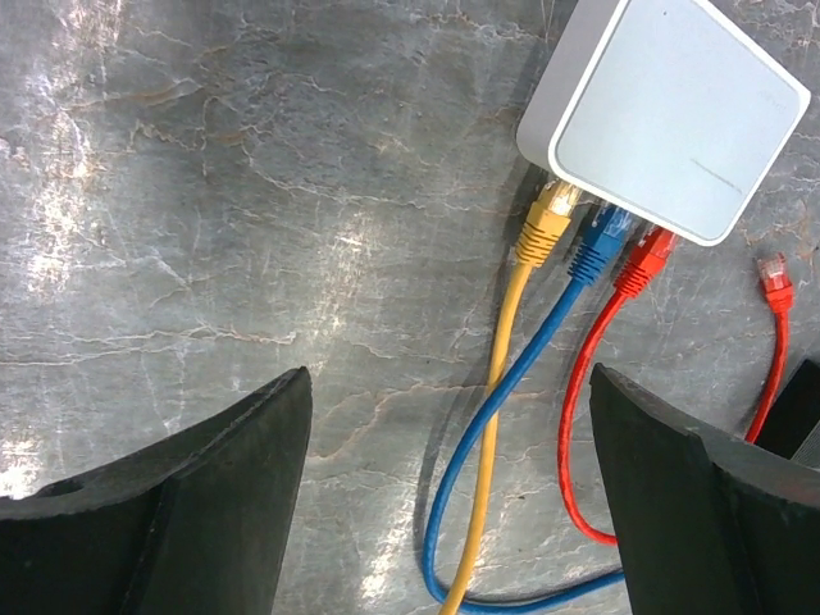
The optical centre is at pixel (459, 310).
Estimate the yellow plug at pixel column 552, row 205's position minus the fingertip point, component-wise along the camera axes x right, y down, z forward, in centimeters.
(3.6, -5.6, 4.9)

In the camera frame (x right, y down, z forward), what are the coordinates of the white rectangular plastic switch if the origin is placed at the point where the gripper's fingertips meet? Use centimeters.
(7.1, -8.5, 3.4)

